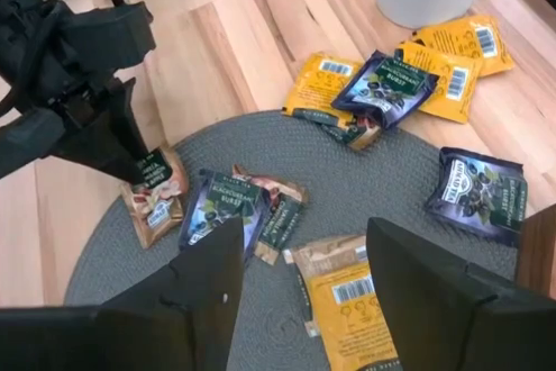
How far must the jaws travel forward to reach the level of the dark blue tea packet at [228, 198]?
17.9 cm ahead.
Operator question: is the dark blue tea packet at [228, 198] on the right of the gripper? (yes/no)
no
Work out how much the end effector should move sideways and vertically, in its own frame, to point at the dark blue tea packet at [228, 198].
The gripper should go 4.9 cm to the left and 7.2 cm down.
